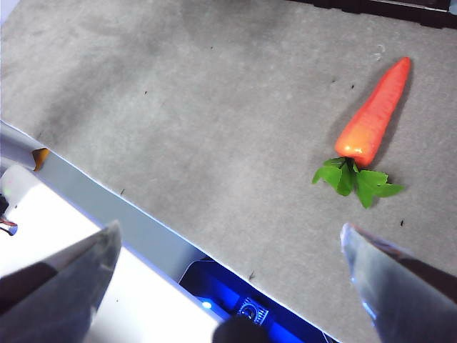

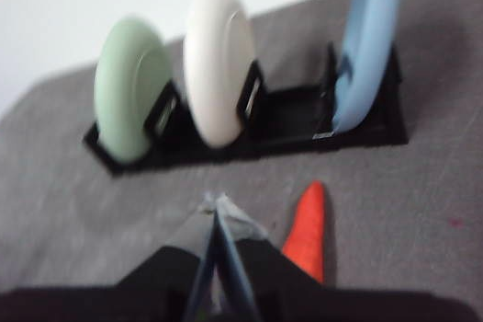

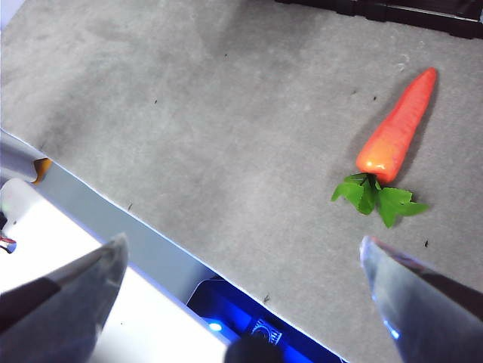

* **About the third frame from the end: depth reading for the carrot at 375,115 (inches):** 13.1
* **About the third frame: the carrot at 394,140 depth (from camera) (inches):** 12.9
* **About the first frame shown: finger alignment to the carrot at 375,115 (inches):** right: 5.7, up: 0.2
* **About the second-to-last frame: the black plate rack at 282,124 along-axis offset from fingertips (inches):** 14.8
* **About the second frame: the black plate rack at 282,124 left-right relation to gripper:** right
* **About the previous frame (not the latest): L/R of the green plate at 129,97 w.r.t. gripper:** left
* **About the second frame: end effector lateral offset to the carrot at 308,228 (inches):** right: 3.2
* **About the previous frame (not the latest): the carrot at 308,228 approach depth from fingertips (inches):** 7.7
